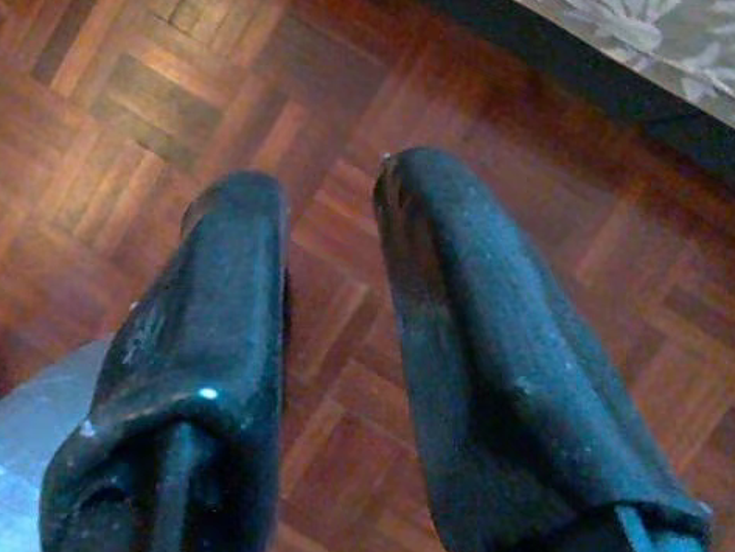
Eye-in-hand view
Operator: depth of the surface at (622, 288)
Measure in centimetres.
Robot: 73.0 cm, roughly.
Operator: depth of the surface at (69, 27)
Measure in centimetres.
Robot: 63.5 cm, roughly.
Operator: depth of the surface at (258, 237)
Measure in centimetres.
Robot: 7.0 cm, roughly.
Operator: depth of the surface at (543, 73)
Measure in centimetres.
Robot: 66.9 cm, roughly.
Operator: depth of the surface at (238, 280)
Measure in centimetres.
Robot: 6.3 cm, roughly.
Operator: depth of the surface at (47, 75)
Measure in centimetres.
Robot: 64.0 cm, roughly.
